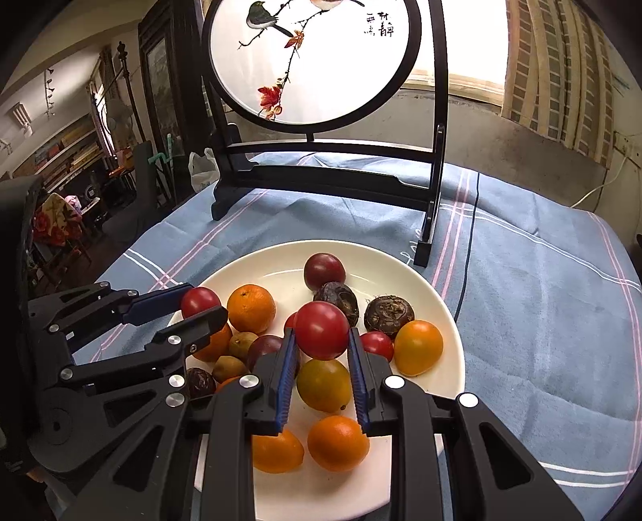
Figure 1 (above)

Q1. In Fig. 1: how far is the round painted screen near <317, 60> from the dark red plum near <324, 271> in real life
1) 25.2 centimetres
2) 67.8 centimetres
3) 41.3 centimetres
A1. 1

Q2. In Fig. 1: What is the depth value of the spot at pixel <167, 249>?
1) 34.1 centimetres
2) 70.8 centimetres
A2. 1

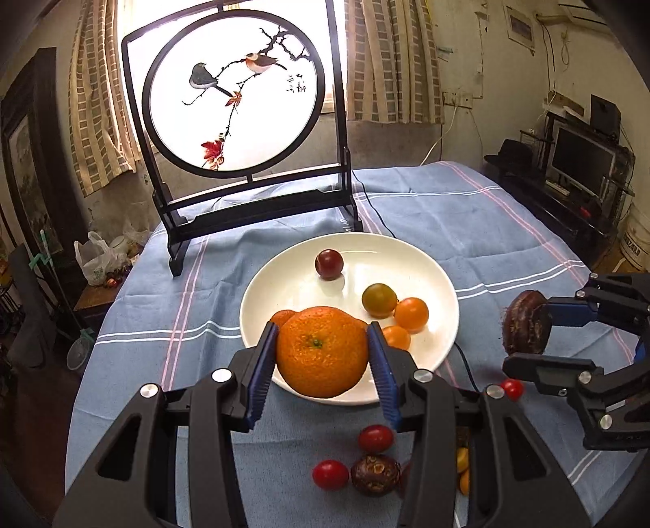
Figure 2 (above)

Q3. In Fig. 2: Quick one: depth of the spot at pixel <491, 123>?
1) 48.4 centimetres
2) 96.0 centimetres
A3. 2

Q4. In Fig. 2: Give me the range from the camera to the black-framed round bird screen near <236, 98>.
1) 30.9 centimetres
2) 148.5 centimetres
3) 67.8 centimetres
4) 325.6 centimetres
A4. 1

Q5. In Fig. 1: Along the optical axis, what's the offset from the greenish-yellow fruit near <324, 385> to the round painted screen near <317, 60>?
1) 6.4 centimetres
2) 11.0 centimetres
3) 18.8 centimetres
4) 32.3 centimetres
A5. 1

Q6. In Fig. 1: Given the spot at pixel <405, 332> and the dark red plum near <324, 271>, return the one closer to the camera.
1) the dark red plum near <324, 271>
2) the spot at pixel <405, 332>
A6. 2

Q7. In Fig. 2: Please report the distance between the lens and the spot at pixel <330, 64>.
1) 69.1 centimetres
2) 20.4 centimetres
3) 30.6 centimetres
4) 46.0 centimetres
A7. 3

